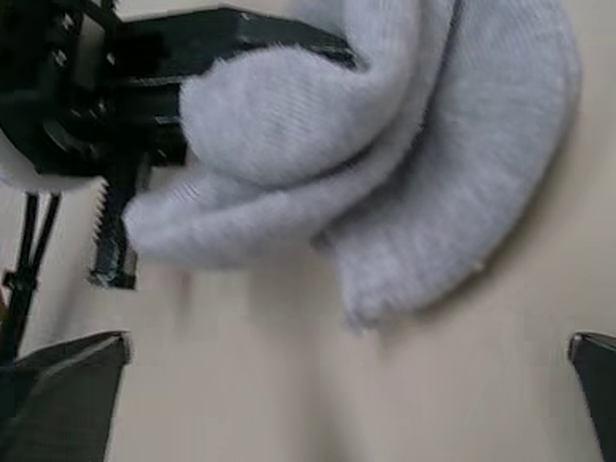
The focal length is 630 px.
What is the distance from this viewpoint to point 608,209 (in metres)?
0.107

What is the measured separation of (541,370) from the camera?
10.7 centimetres

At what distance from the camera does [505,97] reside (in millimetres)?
127

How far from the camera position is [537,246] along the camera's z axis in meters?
0.114

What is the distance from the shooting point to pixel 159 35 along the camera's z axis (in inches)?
6.95

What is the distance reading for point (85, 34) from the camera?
16.9cm

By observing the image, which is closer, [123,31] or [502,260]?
[502,260]

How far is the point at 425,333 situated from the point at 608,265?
0.040 m

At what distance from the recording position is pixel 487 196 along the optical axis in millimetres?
124

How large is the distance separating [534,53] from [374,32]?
32mm

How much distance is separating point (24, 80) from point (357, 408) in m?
0.117

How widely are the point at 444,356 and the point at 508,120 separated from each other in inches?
1.93

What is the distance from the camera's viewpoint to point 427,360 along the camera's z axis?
12.8 centimetres

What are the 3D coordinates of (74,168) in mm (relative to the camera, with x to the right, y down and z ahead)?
(-72, -19, 194)

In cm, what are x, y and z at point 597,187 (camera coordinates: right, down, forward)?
(5.1, -0.8, 11.0)

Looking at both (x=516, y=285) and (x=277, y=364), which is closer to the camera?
(x=516, y=285)

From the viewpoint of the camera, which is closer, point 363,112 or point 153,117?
point 363,112

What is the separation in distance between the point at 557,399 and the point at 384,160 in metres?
0.060

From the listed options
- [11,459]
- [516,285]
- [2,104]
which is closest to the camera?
[11,459]

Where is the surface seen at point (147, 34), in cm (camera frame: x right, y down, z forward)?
(-4.5, -5.4, 17.9)

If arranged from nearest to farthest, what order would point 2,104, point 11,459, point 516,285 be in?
point 11,459, point 516,285, point 2,104

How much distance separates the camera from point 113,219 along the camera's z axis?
19.0cm

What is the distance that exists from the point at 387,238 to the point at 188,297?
0.398ft
